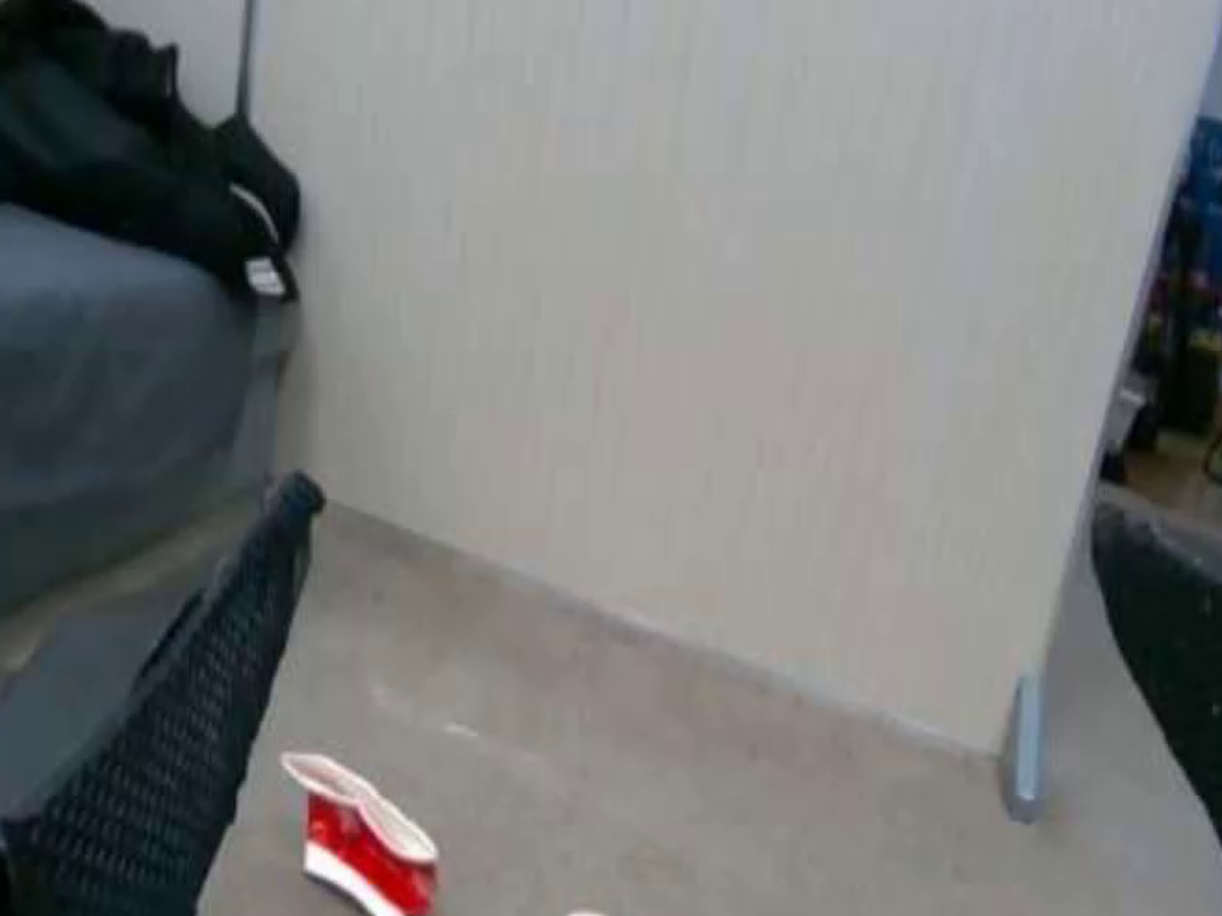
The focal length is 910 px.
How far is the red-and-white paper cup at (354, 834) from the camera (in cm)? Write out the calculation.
Actual size ≈ 8.9 cm
Edge pixels: (322, 881), (381, 796)
Size in the image = √((381 − 322)² + (881 − 796)²) = 103 px
Depth = focal length × actual size / size in the image = 910 × 8.9 / 103 = 78.6 cm
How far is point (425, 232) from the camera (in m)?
1.34
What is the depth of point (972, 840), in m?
1.14
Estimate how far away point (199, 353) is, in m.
1.13
